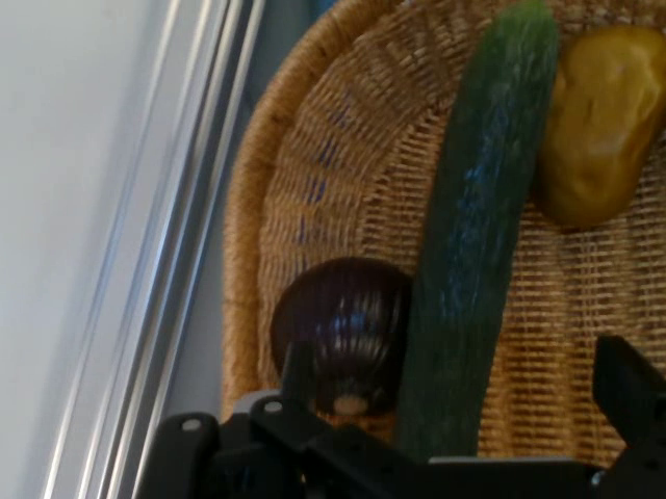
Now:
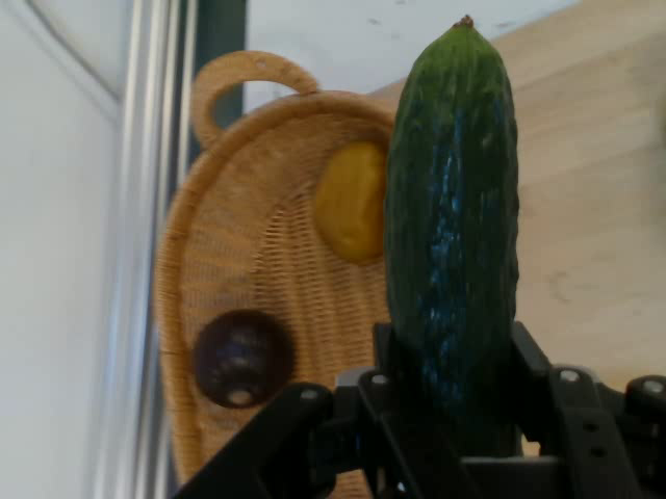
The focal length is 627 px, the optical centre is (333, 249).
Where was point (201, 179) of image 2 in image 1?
[338, 30]
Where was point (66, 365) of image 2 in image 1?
[37, 275]
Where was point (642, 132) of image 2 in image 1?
out of view
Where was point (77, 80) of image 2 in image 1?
out of view
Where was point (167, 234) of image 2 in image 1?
[267, 108]
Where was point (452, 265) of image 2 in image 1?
moved
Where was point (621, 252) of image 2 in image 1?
out of view
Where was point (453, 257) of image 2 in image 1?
moved
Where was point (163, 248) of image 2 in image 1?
[254, 133]
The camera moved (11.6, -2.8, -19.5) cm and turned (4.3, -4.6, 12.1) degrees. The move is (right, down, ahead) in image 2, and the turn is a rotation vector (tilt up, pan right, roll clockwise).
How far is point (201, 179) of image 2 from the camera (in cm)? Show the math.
Same point in image 1: (338, 30)
Lens distortion: small
With the camera's turn undone = (338, 30) rotated by (-4.3, 4.6, -12.1) degrees = (347, 80)
Disparity in x = 347 - 201 = 146 px
Pixels from centre = 347 - 333 = 14 px
Depth = (focal length * move right - pixels from centre * move ahead) / disparity = (627 * 11.6 - 14 * (-19.5)) / 146 = (7273.2 - (-273)) / 146 = 7546.2 / 146 = 51.7 cm
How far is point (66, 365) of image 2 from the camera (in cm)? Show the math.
Same point in image 1: (37, 275)
Lens distortion: small
With the camera's turn undone = (37, 275) rotated by (-4.3, 4.6, -12.1) degrees = (110, 375)
Disparity in x = 110 - 66 = 44 px
Pixels from centre = 110 - 333 = -223 px
Depth = (focal length * move right - pixels from centre * move ahead) / disparity = (627 * 11.6 - (-223) * (-19.5)) / 44 = (7273.2 - 4348.5) / 44 = 2924.7 / 44 = 66.5 cm
